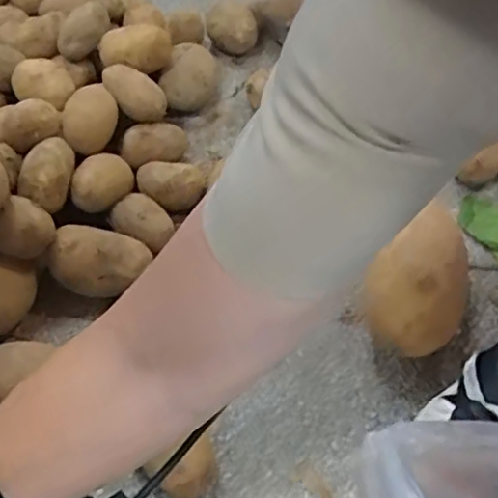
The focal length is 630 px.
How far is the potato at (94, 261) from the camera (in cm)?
65.9
